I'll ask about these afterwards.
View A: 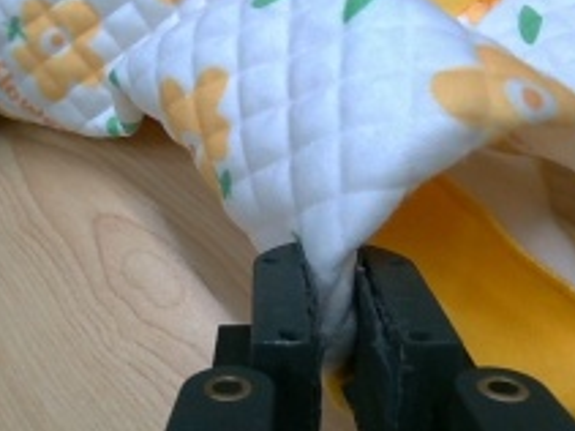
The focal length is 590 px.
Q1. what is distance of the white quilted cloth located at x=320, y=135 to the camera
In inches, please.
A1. 3.8 inches

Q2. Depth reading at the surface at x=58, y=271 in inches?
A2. 6.9 inches

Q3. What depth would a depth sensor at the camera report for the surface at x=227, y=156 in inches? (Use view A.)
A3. 4.4 inches

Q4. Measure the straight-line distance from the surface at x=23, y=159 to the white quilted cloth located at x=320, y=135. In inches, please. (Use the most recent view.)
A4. 5.9 inches

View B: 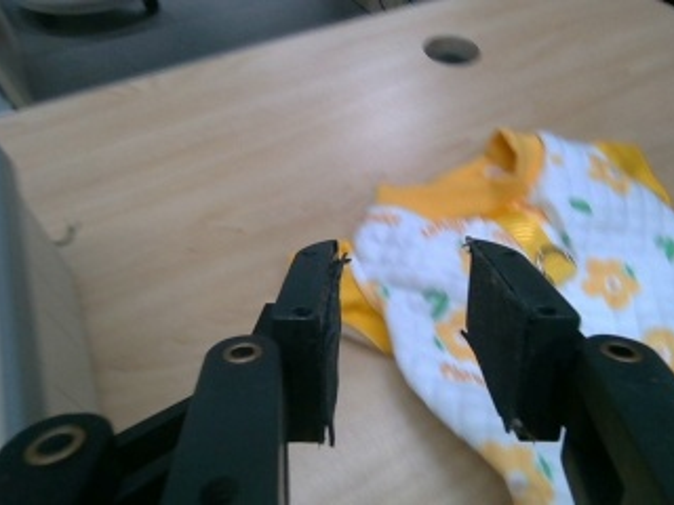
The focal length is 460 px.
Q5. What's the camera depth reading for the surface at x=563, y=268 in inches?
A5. 9.3 inches

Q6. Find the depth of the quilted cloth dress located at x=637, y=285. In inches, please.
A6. 9.1 inches

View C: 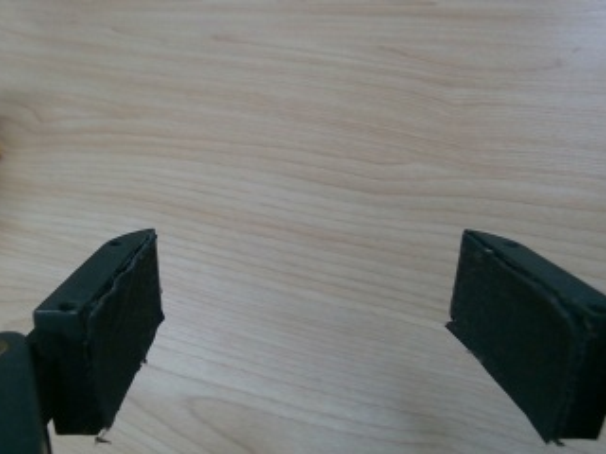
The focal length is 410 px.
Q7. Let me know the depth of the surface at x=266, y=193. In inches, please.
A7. 7.6 inches

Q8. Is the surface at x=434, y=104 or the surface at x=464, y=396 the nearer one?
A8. the surface at x=464, y=396

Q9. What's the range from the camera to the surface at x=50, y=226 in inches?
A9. 7.6 inches

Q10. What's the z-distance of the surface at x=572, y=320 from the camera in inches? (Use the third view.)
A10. 2.6 inches

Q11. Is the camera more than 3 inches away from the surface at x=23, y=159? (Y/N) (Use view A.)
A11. Y

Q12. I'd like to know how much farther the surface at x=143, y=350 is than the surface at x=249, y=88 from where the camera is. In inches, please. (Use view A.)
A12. 1.9 inches

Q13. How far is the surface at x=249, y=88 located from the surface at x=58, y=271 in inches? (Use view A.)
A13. 4.0 inches

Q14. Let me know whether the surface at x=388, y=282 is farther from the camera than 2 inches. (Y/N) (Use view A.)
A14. Y

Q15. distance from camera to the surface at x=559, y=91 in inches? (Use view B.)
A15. 13.8 inches

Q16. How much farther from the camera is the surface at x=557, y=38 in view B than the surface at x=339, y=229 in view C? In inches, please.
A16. 8.7 inches

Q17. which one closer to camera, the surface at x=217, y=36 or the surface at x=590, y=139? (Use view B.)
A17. the surface at x=590, y=139

